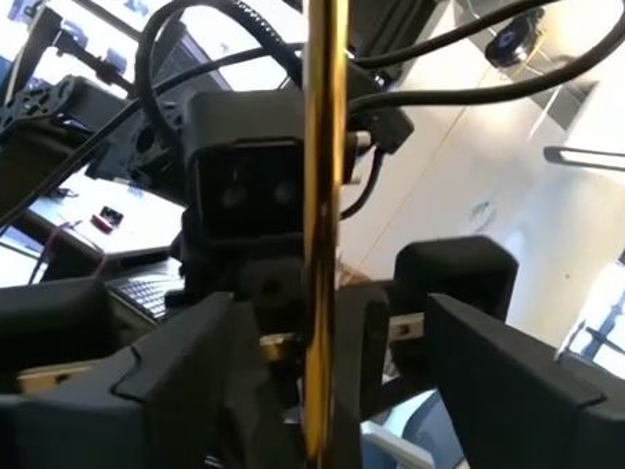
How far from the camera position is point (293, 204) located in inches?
6.71

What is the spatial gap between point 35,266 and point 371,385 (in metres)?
0.98

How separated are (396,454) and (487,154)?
2.54 metres

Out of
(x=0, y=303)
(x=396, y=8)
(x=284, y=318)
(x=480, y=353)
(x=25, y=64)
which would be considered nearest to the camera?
(x=480, y=353)

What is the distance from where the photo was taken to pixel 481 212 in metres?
3.38

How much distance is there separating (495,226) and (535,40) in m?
1.26

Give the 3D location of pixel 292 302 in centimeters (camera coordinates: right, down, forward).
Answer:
(-0.8, 2.6, 17.5)

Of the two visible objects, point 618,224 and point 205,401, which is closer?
point 205,401

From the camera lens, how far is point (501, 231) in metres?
3.36

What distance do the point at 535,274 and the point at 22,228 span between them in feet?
10.88

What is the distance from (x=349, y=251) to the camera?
11.266 ft

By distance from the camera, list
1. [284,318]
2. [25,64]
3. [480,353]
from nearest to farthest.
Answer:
[480,353]
[284,318]
[25,64]

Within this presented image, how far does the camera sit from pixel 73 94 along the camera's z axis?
0.41 metres

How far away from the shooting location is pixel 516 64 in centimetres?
301.4

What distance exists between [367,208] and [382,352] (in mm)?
3294

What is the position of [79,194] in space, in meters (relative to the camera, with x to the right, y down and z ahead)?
(-0.643, -0.111, 1.192)

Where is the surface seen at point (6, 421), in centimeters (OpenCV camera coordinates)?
(-2.4, 1.4, 3.3)

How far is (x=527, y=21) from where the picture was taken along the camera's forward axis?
286.2 cm

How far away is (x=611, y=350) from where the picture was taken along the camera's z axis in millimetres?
4021

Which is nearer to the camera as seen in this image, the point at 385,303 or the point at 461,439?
the point at 461,439

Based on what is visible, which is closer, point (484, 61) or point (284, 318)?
point (284, 318)

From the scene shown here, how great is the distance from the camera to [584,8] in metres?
2.74

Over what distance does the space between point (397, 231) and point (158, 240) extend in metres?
2.42
